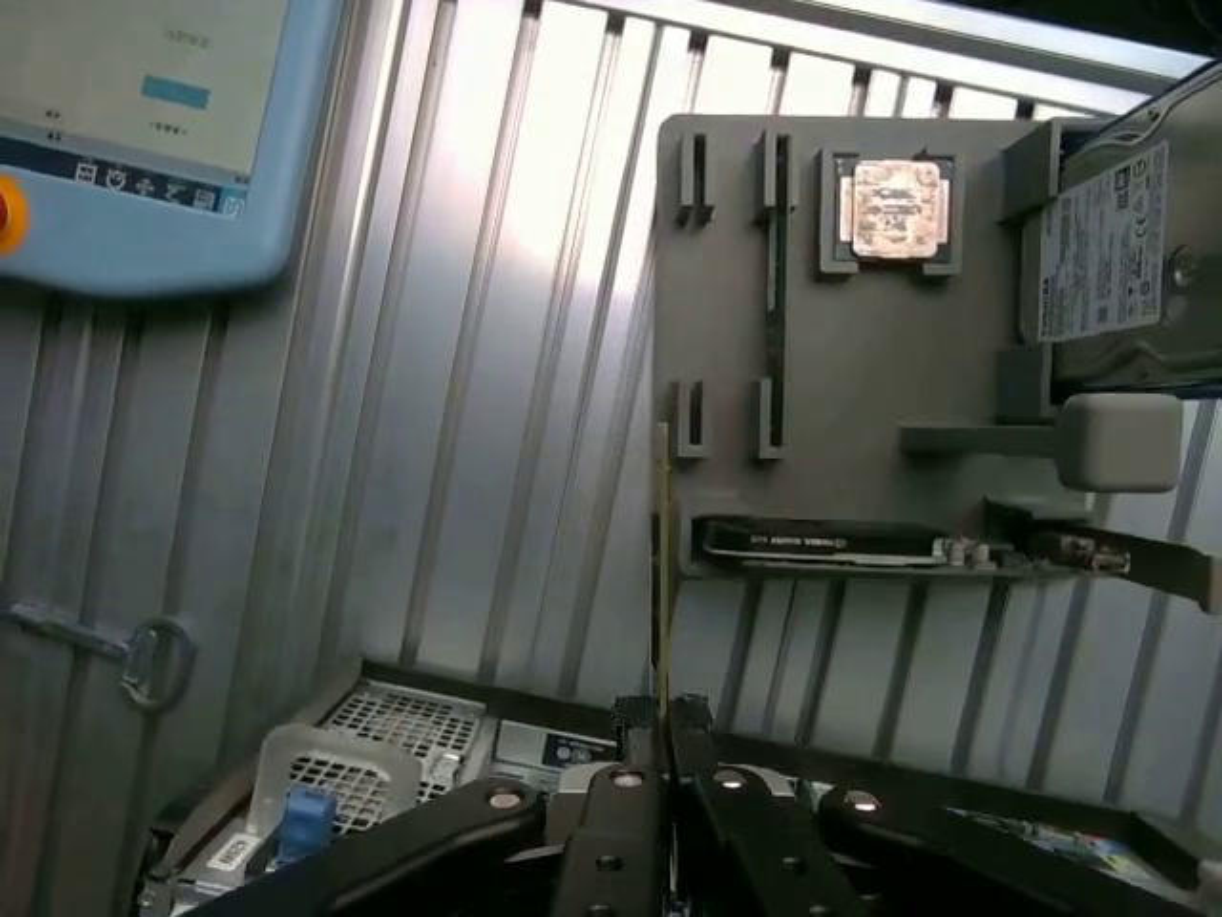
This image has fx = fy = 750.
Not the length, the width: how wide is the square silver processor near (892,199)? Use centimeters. roughly 4.8 centimeters
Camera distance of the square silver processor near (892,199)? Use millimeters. roughly 334 millimeters
